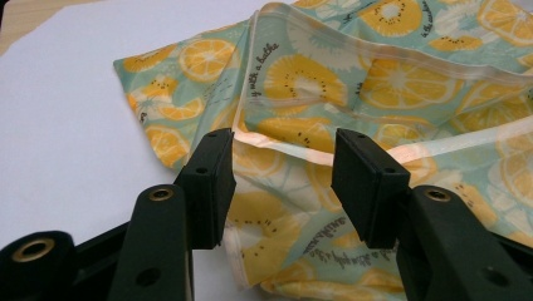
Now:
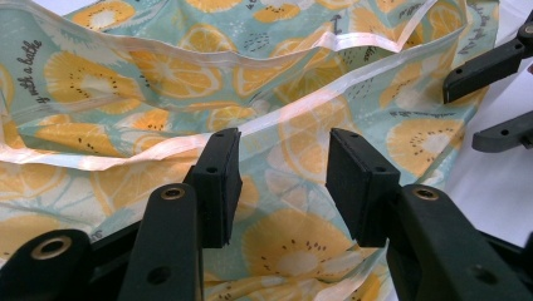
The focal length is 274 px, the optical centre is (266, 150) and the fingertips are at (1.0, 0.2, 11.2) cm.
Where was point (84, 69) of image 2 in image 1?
[303, 72]
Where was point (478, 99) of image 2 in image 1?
out of view
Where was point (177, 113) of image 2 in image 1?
[362, 123]
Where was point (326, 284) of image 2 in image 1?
out of view
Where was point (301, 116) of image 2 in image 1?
[517, 137]
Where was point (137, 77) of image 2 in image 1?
[355, 83]
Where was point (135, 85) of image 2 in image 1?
[343, 91]
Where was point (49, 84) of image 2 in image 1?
[266, 81]
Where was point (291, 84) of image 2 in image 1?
[471, 113]
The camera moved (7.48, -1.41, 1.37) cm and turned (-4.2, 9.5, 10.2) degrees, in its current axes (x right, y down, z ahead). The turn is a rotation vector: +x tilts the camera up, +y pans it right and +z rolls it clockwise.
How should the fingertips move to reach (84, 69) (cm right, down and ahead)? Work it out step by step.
In image 1: (303, 72)
Lens distortion: small
With the camera's turn undone = (303, 72) rotated by (4.2, -9.5, -10.2) degrees = (241, 49)
Parallax in x = 241 - 84 = 157 px
Pixels from centre = 241 - 266 = -25 px
Depth = (focal length * move right - pixels from centre * move ahead) / parallax = (274 * 7.48 - (-25) * 1.37) / 157 = (2049.52 - (-34.25)) / 157 = 2083.77 / 157 = 13.3 cm
Right of the camera: about -9.0 cm
Down from the camera: about -4.0 cm
Offset = (right, down, depth) - fingertips = (-9.0, -4.0, 13.3) - (1.0, 0.2, 11.2) = (-10.0, -4.2, 2.1) cm
Between the fingers? no
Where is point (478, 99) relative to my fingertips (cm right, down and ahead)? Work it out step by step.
In image 1: out of view, so can't triangulate
Estimated depth: about 16.3 cm
Right of the camera: about 12.8 cm
Down from the camera: about -3.1 cm
Offset = (right, down, depth) - fingertips = (12.8, -3.1, 16.3) - (1.0, 0.2, 11.2) = (11.8, -3.3, 5.1) cm
Between the fingers? no
